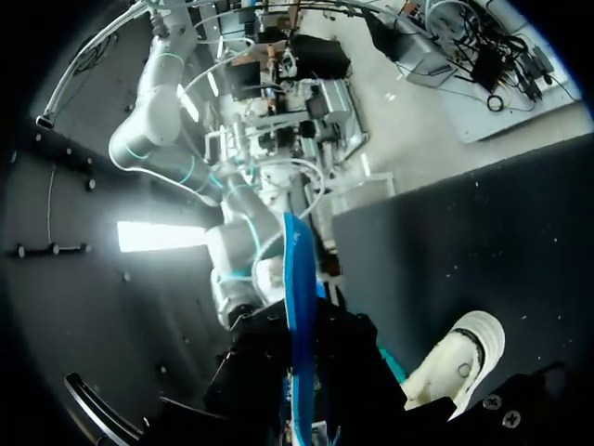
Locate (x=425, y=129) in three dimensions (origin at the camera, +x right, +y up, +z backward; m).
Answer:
(0.720, 0.577, -0.877)

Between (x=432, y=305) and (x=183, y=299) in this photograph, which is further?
(x=183, y=299)

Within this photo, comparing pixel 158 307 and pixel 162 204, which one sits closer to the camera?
pixel 158 307

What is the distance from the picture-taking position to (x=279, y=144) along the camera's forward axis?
3.536 metres

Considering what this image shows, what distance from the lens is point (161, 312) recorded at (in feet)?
8.002

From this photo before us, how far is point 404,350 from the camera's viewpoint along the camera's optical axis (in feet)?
1.012

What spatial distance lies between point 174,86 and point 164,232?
8.892ft

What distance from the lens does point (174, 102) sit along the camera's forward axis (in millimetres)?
304

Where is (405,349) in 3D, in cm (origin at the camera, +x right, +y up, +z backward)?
(21.1, -24.9, -30.6)

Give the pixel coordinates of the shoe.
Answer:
(460, 358)

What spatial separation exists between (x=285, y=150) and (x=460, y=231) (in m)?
3.902

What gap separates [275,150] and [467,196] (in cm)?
375.0

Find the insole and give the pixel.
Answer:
(299, 308)

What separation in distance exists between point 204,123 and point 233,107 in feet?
2.982

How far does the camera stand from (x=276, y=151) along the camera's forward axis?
3.595m

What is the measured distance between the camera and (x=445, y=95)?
56.8 centimetres

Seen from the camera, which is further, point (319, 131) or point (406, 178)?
point (319, 131)

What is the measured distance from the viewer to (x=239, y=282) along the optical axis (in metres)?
0.356

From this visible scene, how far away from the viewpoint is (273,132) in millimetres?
3059
